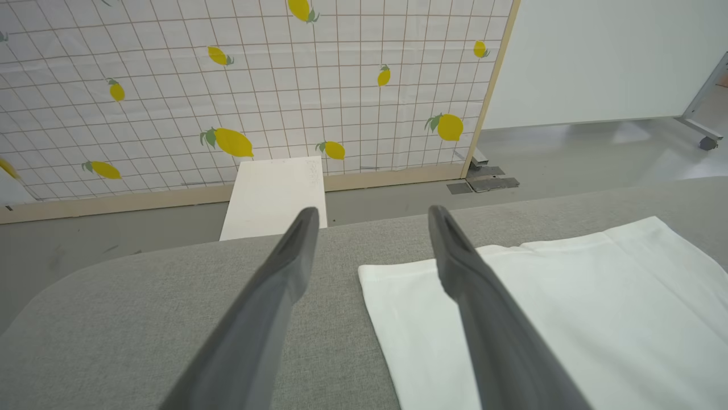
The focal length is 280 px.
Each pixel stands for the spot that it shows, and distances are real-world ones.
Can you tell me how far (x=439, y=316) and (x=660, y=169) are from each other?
132.1 centimetres

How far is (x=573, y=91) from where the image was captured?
0.978 m

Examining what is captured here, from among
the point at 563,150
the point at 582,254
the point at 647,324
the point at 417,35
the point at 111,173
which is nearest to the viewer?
the point at 647,324

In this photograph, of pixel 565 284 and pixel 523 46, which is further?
pixel 523 46

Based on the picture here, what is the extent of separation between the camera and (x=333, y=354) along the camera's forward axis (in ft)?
0.702

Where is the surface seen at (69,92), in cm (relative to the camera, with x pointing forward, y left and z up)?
(56.3, 62.8, 21.9)

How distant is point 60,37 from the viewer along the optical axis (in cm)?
49.5

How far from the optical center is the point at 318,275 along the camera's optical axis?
26.7cm

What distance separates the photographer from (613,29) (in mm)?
837

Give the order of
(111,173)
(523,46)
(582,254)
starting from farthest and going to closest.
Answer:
(523,46) > (111,173) > (582,254)

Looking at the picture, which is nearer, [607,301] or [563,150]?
[607,301]

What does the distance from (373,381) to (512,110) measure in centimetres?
103.3

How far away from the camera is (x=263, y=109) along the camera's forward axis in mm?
672

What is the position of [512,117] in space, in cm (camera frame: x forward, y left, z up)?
(100.5, -54.1, 28.2)

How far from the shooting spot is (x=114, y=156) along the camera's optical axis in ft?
2.231

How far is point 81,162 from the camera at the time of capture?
673 millimetres

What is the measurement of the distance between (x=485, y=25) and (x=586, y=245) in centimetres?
56.3

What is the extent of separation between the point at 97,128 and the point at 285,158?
43.5 centimetres

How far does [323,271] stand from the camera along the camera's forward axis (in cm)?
27.0

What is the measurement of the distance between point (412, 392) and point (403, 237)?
0.477 ft

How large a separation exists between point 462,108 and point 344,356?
28.37 inches

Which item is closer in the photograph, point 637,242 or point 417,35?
point 637,242

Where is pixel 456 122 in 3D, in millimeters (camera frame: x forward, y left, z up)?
(793, -264, 207)
